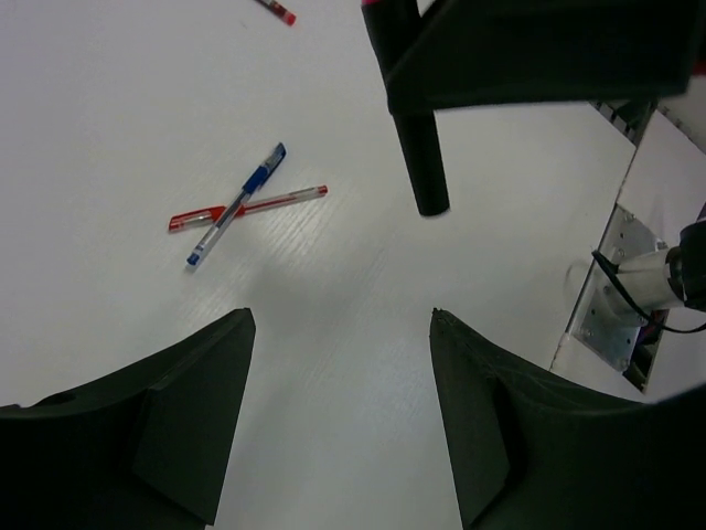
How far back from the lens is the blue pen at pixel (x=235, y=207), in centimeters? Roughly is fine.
~38cm
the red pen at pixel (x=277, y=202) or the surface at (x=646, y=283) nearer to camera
the red pen at pixel (x=277, y=202)
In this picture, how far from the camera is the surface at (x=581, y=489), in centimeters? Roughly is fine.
~6cm
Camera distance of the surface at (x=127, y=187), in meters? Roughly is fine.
~0.36m
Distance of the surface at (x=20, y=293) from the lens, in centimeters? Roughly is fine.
~32cm
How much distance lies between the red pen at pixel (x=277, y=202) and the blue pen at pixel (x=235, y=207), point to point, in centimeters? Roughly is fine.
~4cm
